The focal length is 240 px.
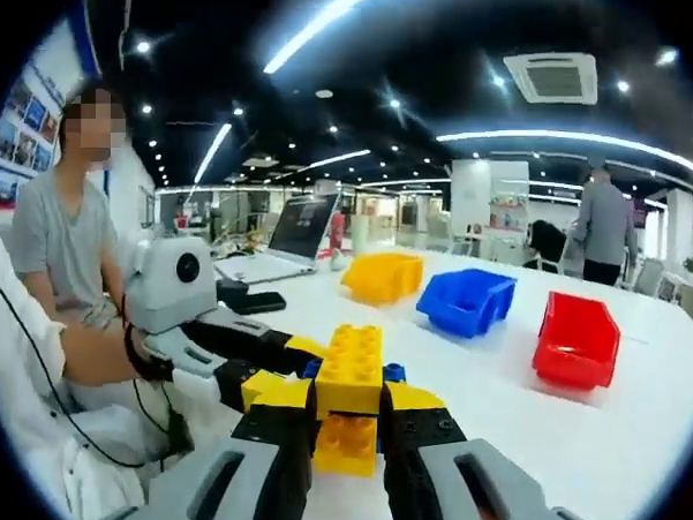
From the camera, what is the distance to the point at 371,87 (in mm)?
2577

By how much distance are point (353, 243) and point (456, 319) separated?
747 mm

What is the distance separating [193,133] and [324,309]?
16.020 feet

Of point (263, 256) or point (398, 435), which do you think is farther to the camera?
point (263, 256)

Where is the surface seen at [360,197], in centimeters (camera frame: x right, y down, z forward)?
(28.7, -129.9, 495.3)

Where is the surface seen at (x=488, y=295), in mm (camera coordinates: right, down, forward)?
(204, 50, 305)

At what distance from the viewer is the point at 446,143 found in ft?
13.377

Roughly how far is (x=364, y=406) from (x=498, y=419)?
0.167 meters

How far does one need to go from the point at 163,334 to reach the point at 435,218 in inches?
129.83

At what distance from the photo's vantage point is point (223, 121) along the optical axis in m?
3.331

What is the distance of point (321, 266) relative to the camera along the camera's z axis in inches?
31.88

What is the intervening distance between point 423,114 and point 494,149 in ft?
6.273

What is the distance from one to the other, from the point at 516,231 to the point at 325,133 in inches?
146.76

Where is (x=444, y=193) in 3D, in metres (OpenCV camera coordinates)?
(2.117, -1.464, 4.839)

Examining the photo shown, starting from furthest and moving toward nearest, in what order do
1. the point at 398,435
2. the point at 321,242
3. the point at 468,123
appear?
the point at 468,123 > the point at 321,242 > the point at 398,435

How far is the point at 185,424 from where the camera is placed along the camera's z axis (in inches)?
5.78

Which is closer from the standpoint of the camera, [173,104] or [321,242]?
[321,242]

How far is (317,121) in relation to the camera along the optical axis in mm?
3653

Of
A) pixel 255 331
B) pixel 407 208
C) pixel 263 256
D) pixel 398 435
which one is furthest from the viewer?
pixel 407 208

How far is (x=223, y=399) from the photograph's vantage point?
11.0cm

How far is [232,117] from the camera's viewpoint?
3241 millimetres

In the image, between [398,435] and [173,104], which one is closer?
[398,435]

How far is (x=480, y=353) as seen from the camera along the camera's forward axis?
28.0cm
